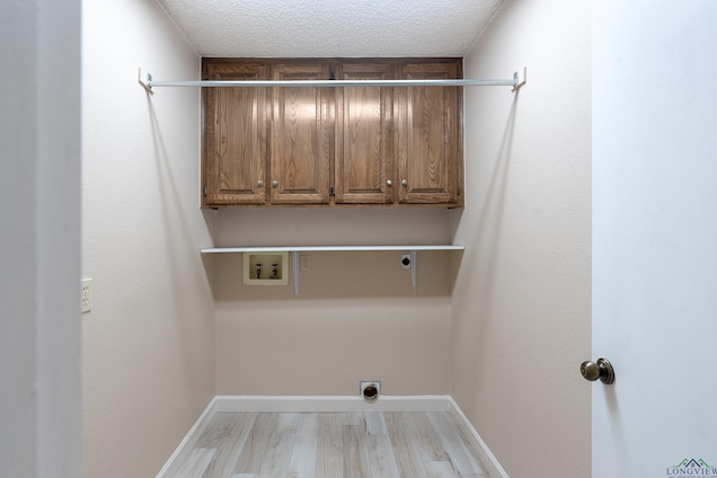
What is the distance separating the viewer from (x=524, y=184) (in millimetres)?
1544

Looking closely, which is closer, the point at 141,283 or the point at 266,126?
the point at 141,283

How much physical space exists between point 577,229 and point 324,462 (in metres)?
1.72

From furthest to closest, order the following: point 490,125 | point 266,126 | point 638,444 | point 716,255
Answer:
1. point 266,126
2. point 490,125
3. point 638,444
4. point 716,255

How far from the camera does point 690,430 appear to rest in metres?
0.59

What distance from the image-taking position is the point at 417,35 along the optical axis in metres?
2.07

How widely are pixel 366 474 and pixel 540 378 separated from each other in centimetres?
105

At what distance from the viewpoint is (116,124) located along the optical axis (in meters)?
1.41

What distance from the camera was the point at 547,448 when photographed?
1365 mm

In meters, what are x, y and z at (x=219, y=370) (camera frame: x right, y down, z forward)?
(-1.00, 0.94, 2.57)

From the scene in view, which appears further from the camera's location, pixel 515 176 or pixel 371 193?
pixel 371 193

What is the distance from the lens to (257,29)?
1.98 meters

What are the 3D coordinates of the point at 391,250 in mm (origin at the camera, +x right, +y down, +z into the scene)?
(238, 84, 2559)

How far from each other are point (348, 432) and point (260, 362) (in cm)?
78

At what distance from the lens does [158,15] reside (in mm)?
1744

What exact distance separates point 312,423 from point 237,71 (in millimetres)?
2366

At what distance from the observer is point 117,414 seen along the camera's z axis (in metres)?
1.39

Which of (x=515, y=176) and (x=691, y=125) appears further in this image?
(x=515, y=176)

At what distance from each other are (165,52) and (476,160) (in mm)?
1786

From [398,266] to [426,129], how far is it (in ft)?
3.19

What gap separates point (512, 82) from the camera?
1.59 metres

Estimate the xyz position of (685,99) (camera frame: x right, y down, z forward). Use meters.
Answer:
(0.54, -0.23, 0.59)

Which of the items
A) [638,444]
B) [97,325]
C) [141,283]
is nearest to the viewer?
[638,444]
